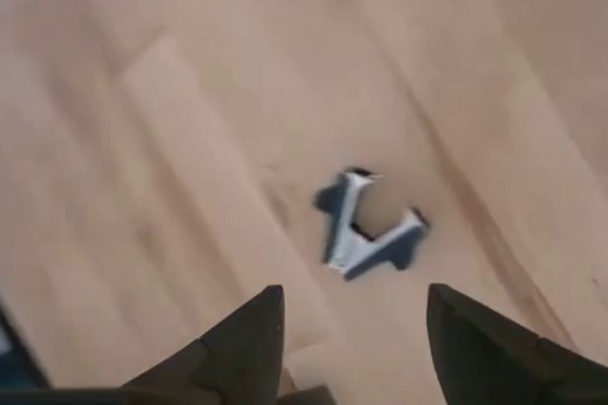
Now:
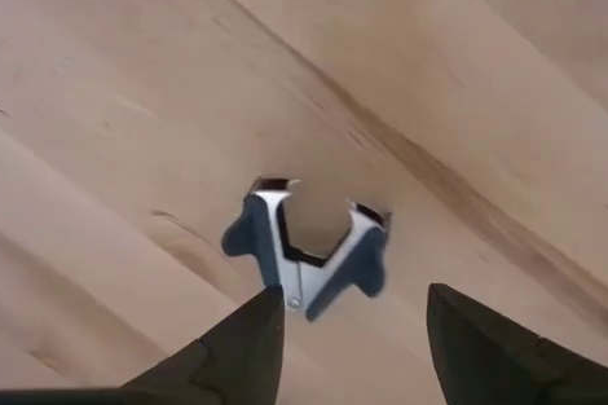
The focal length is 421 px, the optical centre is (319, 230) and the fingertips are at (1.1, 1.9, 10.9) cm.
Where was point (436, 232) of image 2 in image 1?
[460, 245]
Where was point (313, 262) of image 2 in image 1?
[365, 237]
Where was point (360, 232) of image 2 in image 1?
[407, 226]
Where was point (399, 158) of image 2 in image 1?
[453, 189]
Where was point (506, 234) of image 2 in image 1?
[509, 269]
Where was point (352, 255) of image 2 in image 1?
[395, 240]
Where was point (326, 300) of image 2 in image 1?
[364, 268]
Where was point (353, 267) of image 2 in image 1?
[393, 249]
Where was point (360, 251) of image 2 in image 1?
[402, 239]
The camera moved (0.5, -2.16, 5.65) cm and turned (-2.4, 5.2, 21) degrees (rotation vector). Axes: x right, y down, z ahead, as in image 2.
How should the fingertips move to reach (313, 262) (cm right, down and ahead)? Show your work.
In image 1: (365, 237)
Lens distortion: small
With the camera's turn undone = (365, 237) rotated by (2.4, -5.2, -21) degrees = (324, 210)
Shift in y = 210 - 262 = -52 px
Pixels from centre = 210 - 230 = -20 px
Depth = (focal length × move down - pixels from centre × move ahead) / shift = (421 × (-2.16) - (-20) × 5.65) / (-52) = (-909.36 - (-113)) / (-52) = -796.36 / (-52) = 15.3 cm
Right of the camera = (x - centre x) × depth / focal length = (313 - 319) × 15.3 / 421 = -0.2 cm
Down from the camera = (y - centre y) × depth / focal length = (262 - 230) × 15.3 / 421 = 1.2 cm
From the fingertips = (right, down, depth) - fingertips = (-0.2, 1.2, 15.3) - (1.1, 1.9, 10.9) = (-1.3, -0.7, 4.4) cm
Would closing now pinch that exact spot? no
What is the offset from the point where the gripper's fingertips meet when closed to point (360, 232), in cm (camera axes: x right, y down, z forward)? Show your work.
In image 1: (407, 226)
Lens distortion: small
With the camera's turn undone = (407, 226) rotated by (2.4, -5.2, -21) degrees = (358, 185)
Shift in y = 185 - 232 = -47 px
Pixels from centre = 185 - 230 = -45 px
Depth = (focal length × move down - pixels from centre × move ahead) / shift = (421 × (-2.16) - (-45) × 5.65) / (-47) = (-909.36 - (-254.25)) / (-47) = -655.11 / (-47) = 13.9 cm
Right of the camera = (x - centre x) × depth / focal length = (360 - 319) × 13.9 / 421 = 1.4 cm
Down from the camera = (y - centre y) × depth / focal length = (232 - 230) × 13.9 / 421 = 0.1 cm
From the fingertips = (right, down, depth) - fingertips = (1.4, 0.1, 13.9) - (1.1, 1.9, 10.9) = (0.3, -1.8, 3.0) cm
Would closing now pinch that exact spot? no
